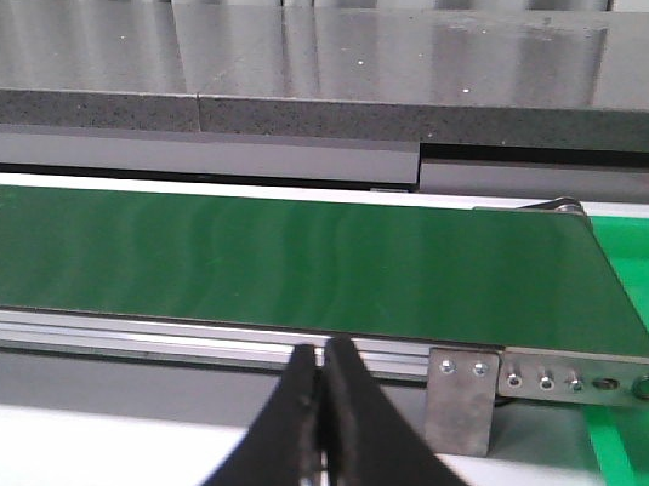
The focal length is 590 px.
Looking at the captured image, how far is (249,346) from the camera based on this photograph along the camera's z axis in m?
0.312

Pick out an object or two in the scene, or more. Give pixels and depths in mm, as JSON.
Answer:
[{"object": "pale tabletop", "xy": [79, 462], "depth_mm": 324}]

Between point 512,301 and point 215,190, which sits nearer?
point 512,301

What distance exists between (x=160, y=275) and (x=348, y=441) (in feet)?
0.942

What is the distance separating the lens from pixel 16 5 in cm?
111.8

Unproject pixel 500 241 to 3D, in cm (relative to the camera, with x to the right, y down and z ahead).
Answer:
(11.2, -0.1, 37.7)

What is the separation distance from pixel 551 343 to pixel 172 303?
196mm

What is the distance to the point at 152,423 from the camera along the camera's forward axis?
34.7 cm

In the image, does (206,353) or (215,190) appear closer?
(206,353)

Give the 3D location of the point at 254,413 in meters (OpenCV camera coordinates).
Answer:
(-0.041, 0.100, 0.352)

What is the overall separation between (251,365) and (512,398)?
0.136 m

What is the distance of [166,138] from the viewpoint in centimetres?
62.4

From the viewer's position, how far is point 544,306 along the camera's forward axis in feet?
1.042

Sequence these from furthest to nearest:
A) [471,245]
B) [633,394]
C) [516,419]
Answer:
[471,245]
[516,419]
[633,394]

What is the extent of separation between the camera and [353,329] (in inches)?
11.96

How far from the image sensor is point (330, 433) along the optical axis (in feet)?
0.303

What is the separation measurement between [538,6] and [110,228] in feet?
3.023

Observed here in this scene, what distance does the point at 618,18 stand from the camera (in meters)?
0.961
